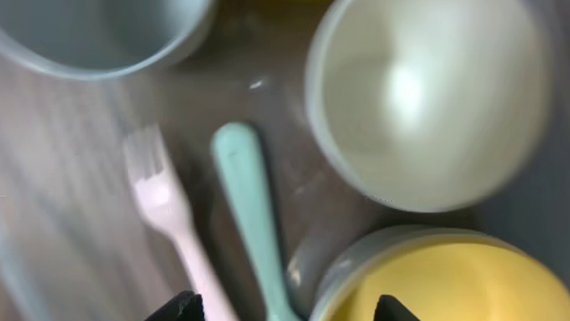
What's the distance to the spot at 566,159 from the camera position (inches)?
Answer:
9
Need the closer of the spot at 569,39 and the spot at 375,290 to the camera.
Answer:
spot at 375,290
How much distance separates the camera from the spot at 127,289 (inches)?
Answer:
8
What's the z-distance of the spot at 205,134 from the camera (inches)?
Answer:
8
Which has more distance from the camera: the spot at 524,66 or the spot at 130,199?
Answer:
spot at 130,199
